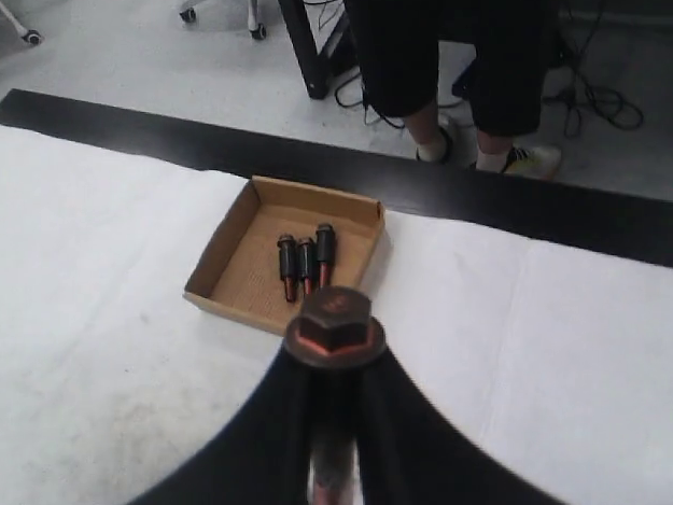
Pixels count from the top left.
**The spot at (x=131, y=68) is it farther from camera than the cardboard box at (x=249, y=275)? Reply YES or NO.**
YES.

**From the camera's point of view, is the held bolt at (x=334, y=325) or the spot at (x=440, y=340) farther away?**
I'd go with the spot at (x=440, y=340).

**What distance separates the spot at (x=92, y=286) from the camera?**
Roughly 59.8 centimeters.

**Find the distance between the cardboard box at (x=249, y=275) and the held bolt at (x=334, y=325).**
It comes to 46.5 centimeters.

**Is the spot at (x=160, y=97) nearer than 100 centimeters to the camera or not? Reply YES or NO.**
NO.

